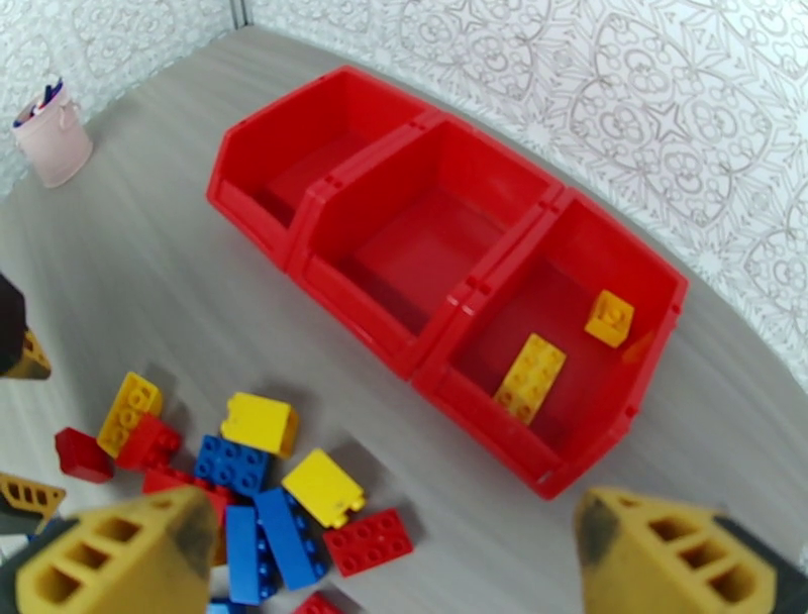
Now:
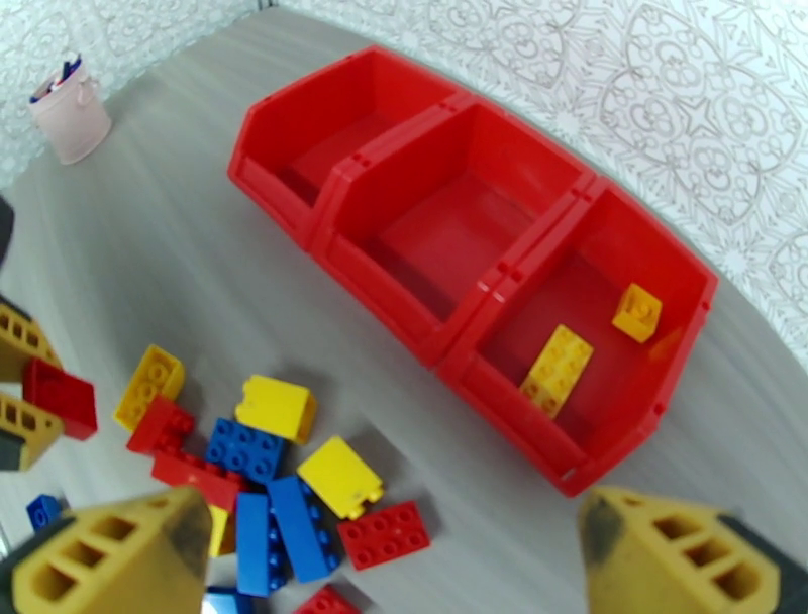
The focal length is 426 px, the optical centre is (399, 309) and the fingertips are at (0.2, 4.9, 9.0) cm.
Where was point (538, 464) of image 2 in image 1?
[514, 469]
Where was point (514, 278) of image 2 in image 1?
[483, 291]
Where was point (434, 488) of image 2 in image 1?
[414, 495]
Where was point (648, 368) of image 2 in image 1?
[621, 371]
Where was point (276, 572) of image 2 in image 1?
[267, 581]
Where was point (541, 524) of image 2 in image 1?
[522, 527]
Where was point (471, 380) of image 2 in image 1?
[445, 391]
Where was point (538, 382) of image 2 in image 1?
[512, 390]
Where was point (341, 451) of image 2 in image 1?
[323, 463]
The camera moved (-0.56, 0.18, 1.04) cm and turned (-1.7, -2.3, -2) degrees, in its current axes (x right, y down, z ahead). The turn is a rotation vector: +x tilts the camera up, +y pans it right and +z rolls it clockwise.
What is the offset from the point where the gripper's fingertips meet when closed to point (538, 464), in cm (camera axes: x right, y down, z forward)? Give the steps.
Match in image 1: (514, 469)
Lens distortion: too large to triangulate
Estimated depth ≈ 23.0 cm
Right of the camera ≈ 8.3 cm
Down from the camera ≈ 9.2 cm
From the fingertips = (right, down, depth) - fingertips = (8.3, 9.2, 23.0) - (0.2, 4.9, 9.0) = (8.1, 4.3, 14.0) cm
Between the fingers? no
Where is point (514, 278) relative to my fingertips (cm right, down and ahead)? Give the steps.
Match in image 1: (483, 291)
Lens distortion: small, but the parallax is too slight for a reliable depth
Estimated depth ≈ 23.3 cm
Right of the camera ≈ 6.5 cm
Down from the camera ≈ -1.8 cm
From the fingertips = (right, down, depth) - fingertips = (6.5, -1.8, 23.3) - (0.2, 4.9, 9.0) = (6.3, -6.7, 14.3) cm
Between the fingers? no
